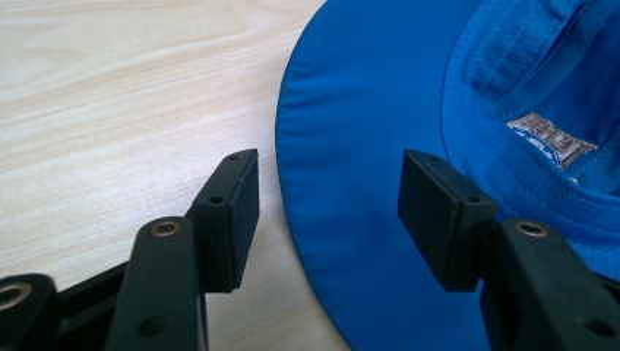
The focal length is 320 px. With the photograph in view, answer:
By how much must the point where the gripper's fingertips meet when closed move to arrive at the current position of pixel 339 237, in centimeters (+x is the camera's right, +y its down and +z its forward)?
(0.6, 2.7, 0.5)

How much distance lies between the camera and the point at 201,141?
0.421ft

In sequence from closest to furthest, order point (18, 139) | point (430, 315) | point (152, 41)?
point (430, 315), point (18, 139), point (152, 41)

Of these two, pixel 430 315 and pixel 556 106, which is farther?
pixel 556 106

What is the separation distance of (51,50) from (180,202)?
0.319 feet

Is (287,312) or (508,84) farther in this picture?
(508,84)

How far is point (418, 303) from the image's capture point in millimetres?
107

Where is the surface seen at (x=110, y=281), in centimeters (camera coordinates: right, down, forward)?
(-4.0, 2.1, 6.4)

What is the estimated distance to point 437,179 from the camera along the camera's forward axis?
8.1cm

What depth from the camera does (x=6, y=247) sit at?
105mm

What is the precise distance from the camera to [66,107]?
130 mm

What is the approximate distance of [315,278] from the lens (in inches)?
4.22

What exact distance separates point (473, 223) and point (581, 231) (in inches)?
2.67

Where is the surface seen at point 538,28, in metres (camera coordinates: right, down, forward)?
(0.086, -0.055, 0.118)

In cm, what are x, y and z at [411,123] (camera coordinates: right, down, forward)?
(4.0, -2.1, 12.5)

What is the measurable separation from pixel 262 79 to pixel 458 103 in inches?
3.34

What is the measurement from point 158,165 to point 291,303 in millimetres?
72

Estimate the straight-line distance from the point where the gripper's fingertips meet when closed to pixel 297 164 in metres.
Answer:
0.01

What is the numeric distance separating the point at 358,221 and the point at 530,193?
0.06 metres

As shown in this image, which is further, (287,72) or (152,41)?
(152,41)

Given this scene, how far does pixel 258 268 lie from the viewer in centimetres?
11.0

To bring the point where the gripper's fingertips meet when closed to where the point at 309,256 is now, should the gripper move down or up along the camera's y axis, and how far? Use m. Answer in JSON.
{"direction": "down", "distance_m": 0.033}

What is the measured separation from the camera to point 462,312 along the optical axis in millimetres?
96

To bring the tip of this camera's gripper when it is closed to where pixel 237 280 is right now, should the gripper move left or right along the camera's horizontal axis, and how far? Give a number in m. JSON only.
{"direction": "left", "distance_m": 0.022}

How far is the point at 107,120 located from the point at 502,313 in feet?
0.48

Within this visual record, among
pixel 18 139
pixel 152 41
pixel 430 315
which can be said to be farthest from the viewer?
pixel 152 41

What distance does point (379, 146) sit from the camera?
0.12 m
